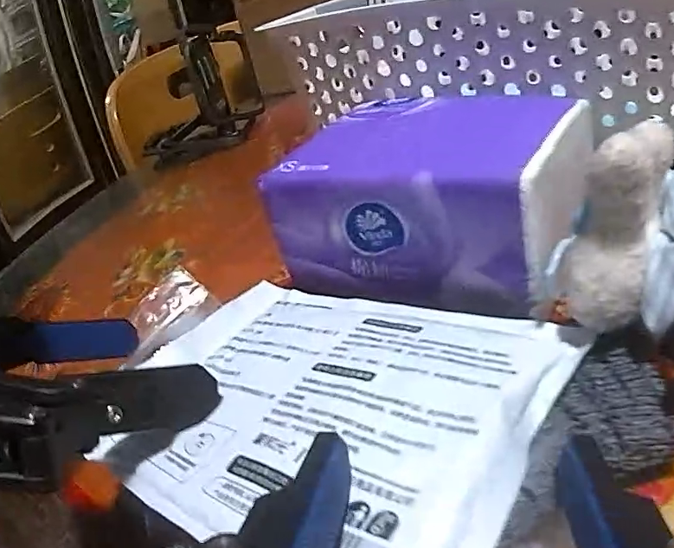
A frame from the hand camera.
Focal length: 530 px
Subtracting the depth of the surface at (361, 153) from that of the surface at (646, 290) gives -7.9 centimeters.
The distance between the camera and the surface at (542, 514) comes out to 11.6 centimeters.
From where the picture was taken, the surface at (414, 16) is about 24.3 centimeters away.
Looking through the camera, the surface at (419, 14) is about 24.0 centimeters away.
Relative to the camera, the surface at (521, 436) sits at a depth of 12.9 centimeters.
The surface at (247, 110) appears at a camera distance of 58.2 centimeters.
